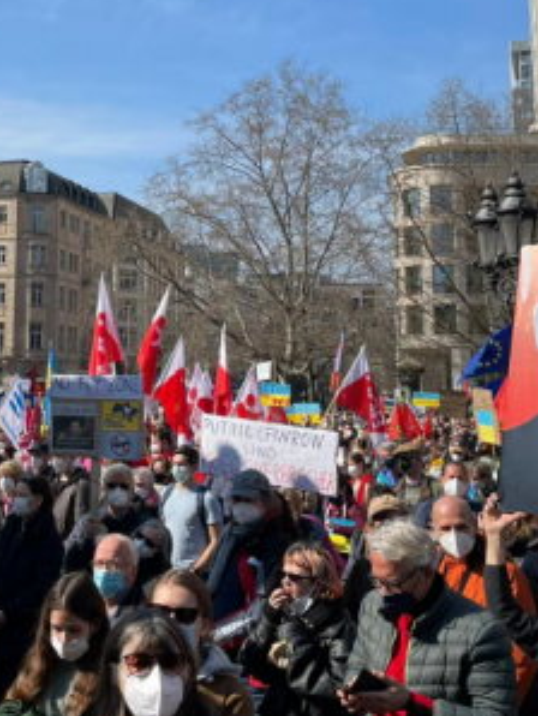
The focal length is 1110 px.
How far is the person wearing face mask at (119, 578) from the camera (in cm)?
484.8
